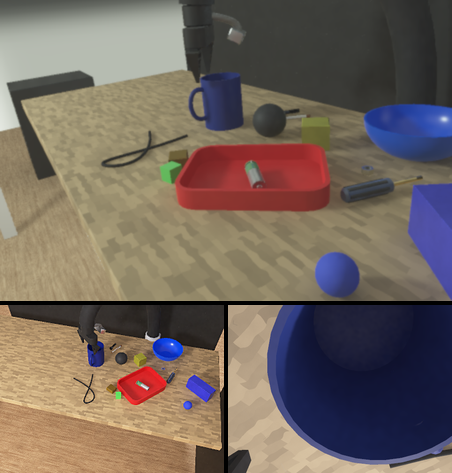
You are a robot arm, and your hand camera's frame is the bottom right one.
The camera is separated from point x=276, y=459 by 24.7 cm.
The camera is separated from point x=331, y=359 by 18.2 cm.
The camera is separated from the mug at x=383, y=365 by 18.4 cm.
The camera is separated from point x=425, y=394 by 11.8 cm.
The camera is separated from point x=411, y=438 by 10.1 cm.
